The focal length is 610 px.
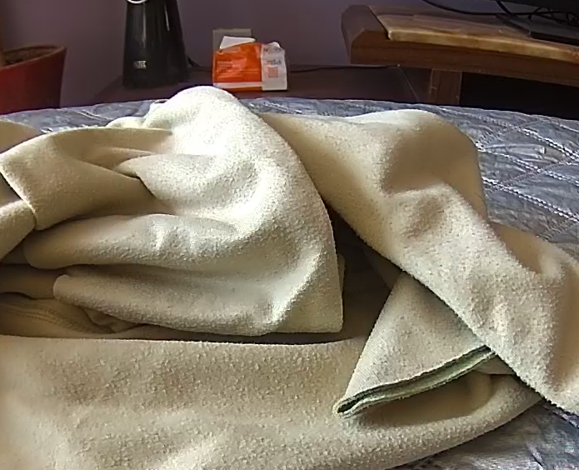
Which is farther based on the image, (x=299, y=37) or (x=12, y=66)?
(x=299, y=37)

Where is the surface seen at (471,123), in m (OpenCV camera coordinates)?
(0.138, -0.089, 0.459)

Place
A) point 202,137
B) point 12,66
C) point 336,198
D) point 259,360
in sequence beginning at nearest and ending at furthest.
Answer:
1. point 259,360
2. point 336,198
3. point 202,137
4. point 12,66

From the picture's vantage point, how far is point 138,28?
1.13 metres

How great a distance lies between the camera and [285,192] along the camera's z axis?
0.628 feet

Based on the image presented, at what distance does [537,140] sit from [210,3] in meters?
1.05

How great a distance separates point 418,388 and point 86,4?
1372 mm

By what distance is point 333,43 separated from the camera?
52.85 inches

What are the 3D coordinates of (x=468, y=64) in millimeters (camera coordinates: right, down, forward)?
(272, -275, 917)

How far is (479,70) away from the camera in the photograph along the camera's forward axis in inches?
36.29

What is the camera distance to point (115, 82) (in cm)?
121.2

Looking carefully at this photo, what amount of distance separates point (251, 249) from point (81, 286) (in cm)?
6.0

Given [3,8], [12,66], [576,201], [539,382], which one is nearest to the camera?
[539,382]

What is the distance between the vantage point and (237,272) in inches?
7.61

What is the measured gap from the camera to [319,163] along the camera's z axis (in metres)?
0.21

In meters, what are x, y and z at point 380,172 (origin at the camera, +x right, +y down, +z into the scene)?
(0.031, -0.022, 0.212)

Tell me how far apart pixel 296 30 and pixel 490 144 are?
1007 mm

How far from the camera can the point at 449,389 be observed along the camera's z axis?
6.95 inches

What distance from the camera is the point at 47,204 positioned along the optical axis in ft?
0.67

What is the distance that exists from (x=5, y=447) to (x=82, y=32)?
1344mm

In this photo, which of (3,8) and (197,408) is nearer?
(197,408)

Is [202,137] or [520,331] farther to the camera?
[202,137]

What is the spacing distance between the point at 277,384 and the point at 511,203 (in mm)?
205
